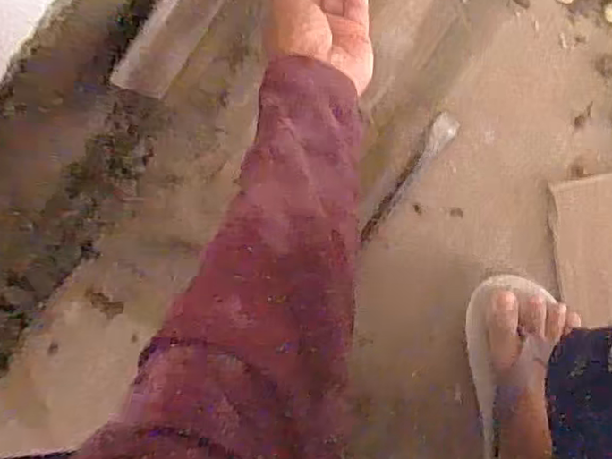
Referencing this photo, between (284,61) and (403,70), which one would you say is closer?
(284,61)

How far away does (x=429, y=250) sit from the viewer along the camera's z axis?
0.534 m

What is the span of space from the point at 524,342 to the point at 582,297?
74mm

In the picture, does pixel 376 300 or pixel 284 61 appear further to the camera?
pixel 376 300

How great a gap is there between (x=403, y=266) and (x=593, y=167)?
0.637 ft

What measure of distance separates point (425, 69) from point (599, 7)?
0.546 feet

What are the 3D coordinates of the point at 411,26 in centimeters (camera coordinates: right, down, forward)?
(9.1, -17.6, 51.2)

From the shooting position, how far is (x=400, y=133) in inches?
20.49

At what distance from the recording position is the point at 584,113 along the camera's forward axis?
1.627ft

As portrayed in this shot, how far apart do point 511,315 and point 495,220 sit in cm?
8.7

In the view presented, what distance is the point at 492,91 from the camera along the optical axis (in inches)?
20.08

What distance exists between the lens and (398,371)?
0.532 m

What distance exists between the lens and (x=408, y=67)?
1.689 feet

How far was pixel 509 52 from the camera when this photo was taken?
0.504 metres

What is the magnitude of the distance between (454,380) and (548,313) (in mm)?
105

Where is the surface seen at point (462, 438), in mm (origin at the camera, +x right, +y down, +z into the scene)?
(138, 186, 521)

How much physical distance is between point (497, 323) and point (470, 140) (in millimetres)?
164

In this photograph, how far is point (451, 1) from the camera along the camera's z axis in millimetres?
505

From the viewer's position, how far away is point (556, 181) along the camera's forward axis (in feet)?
1.657

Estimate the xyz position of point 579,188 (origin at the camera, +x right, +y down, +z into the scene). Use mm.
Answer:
(245, -37, 502)
